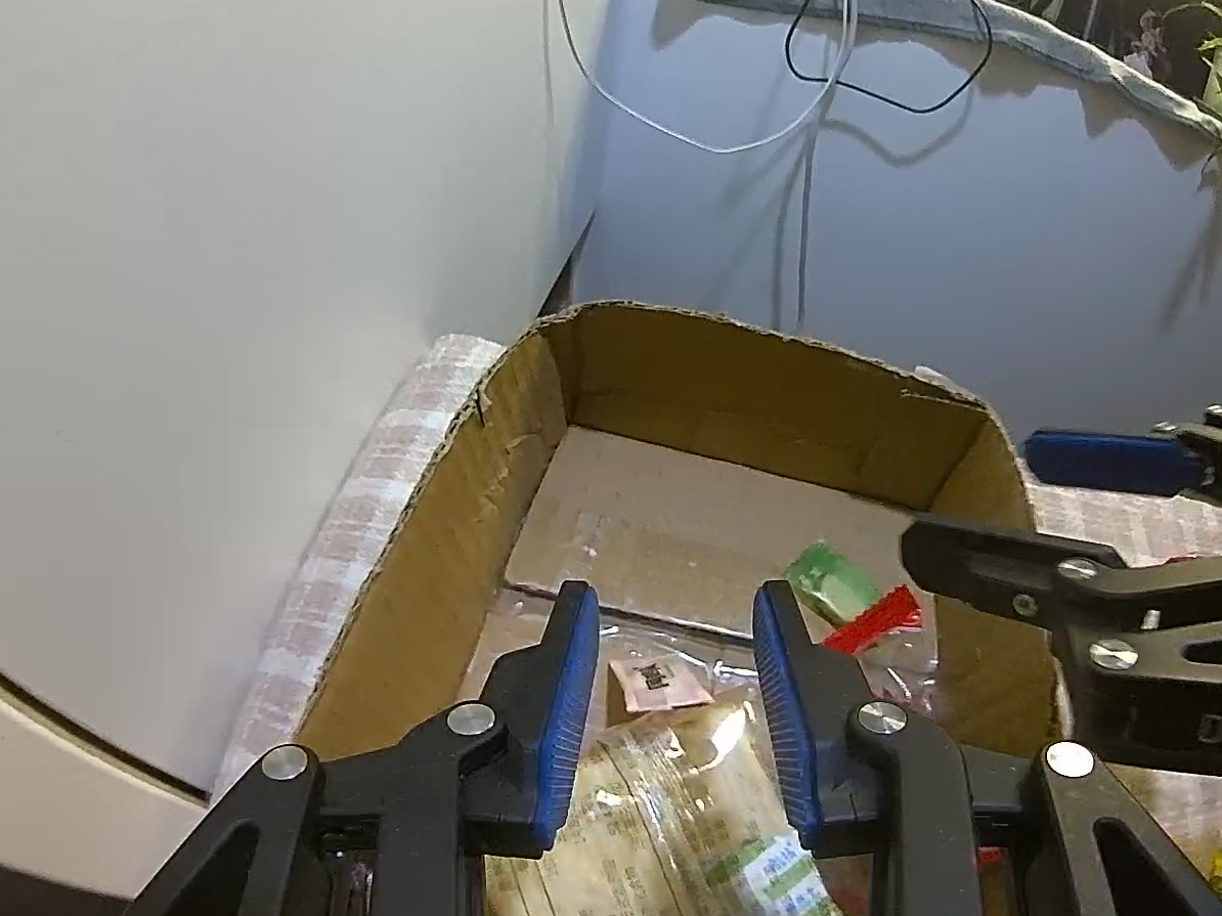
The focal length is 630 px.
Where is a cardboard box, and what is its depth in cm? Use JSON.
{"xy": [662, 456], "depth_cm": 25.0}
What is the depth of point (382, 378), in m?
0.259
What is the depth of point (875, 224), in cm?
61.3
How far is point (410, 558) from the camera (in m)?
0.149
